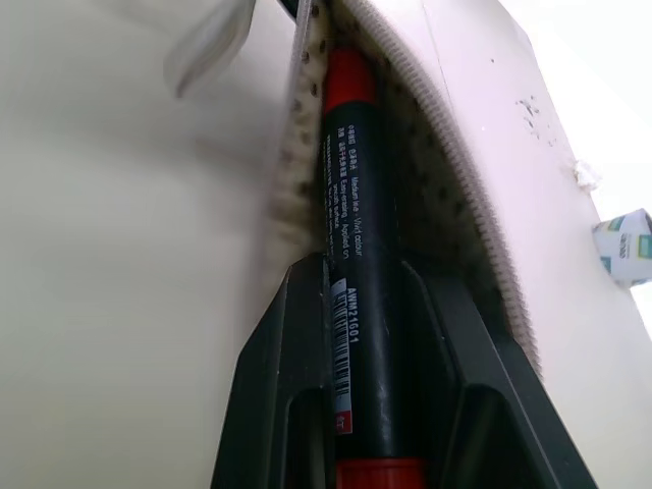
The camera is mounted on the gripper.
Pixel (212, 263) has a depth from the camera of 127 mm.
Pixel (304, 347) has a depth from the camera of 60 mm.
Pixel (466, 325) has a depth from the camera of 63 mm.
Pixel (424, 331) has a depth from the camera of 68 mm.
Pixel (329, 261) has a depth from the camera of 89 mm.
